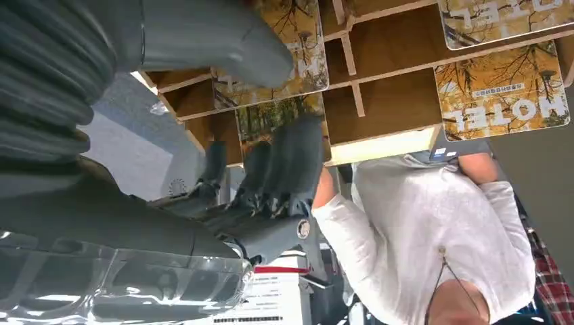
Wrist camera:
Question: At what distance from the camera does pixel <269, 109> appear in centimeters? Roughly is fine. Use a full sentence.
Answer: In camera coordinates, pixel <269, 109> has a depth of 18 centimeters.

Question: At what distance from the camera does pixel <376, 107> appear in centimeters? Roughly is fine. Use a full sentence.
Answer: In camera coordinates, pixel <376, 107> has a depth of 17 centimeters.

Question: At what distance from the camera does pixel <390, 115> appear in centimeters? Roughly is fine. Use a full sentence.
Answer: In camera coordinates, pixel <390, 115> has a depth of 16 centimeters.

